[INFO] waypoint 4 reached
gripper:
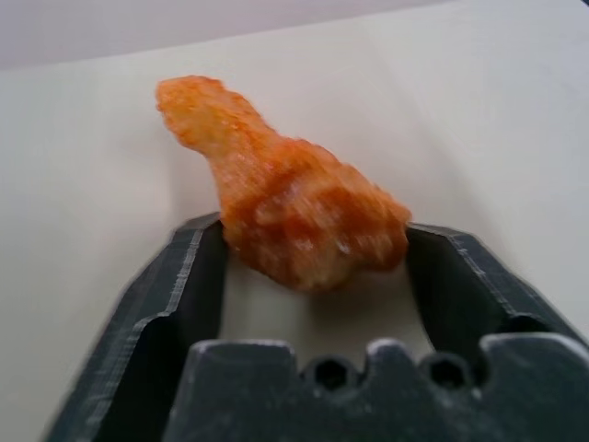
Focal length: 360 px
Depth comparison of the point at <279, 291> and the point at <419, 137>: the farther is the point at <419, 137>.
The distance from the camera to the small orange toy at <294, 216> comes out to 3.3 inches.
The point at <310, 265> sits 3.3 inches from the camera.
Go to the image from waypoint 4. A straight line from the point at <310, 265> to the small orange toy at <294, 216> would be 0.5 inches long.
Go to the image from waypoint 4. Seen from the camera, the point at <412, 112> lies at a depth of 5.1 inches.
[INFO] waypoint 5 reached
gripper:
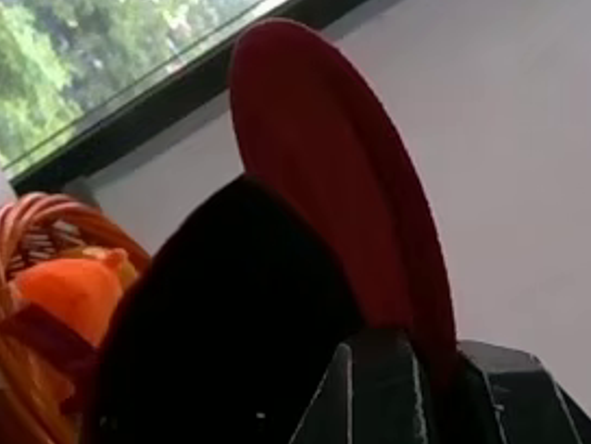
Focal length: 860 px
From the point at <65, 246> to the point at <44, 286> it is 4.5 inches.
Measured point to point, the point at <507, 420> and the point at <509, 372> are 0.4 inches apart.
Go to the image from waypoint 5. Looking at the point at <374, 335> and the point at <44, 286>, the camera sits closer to the point at <374, 335>.
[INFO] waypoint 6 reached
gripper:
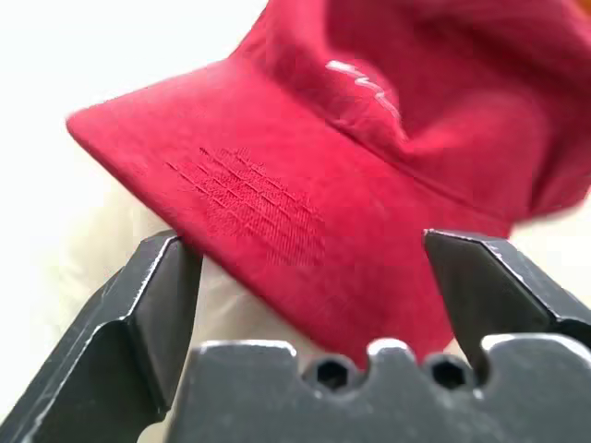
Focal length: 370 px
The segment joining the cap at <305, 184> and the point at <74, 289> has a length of 3.3 inches.
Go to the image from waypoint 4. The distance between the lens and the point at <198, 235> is 3.2 inches.
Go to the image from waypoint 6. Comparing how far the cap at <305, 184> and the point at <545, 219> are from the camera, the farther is the point at <545, 219>.
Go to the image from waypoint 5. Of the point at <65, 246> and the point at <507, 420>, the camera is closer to the point at <507, 420>.
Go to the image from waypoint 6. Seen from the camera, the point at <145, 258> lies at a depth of 2.9 inches.
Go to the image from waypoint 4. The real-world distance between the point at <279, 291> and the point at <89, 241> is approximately 2.1 inches.
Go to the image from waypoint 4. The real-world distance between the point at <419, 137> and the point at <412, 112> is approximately 0.5 inches.
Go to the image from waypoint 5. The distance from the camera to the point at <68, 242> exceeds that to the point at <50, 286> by 4.6 inches.
